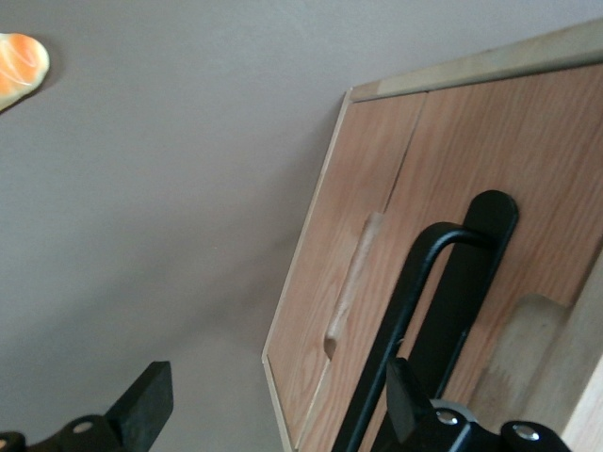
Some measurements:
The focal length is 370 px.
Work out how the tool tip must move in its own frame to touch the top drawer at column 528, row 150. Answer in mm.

right by 110, up by 87 and forward by 9

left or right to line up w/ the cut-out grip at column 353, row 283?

right

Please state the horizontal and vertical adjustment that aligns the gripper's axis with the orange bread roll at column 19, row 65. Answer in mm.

left by 214 and up by 161

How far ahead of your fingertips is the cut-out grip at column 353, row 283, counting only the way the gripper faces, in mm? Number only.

105

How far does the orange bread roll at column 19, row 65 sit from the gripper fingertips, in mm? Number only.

310

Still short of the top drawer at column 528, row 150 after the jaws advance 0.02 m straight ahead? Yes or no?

no

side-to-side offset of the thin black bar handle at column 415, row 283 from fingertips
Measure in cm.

right by 6

